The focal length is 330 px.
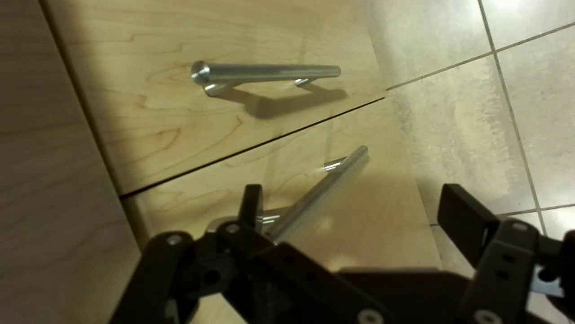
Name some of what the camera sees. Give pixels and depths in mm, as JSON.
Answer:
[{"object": "handle", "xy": [320, 194], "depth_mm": 224}]

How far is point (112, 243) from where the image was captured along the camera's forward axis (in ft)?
0.431

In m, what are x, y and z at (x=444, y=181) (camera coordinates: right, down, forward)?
(0.363, 0.044, 0.775)

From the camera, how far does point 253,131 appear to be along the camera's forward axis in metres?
0.236

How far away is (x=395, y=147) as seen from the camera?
1.989 ft

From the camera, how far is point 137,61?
164 millimetres

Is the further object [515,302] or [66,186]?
[66,186]

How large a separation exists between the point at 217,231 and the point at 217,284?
2.0 cm

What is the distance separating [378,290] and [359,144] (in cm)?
35.7

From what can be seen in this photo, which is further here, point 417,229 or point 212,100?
point 417,229

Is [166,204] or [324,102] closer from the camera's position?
[166,204]

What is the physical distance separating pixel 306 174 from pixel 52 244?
0.651 ft

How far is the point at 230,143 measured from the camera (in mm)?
210

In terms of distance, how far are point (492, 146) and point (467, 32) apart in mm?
246

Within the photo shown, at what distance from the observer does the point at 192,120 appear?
0.612 ft

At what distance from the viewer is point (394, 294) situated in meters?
0.087

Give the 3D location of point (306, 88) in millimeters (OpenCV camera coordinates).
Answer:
(17, -75, 334)

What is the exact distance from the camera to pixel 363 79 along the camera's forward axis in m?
0.536
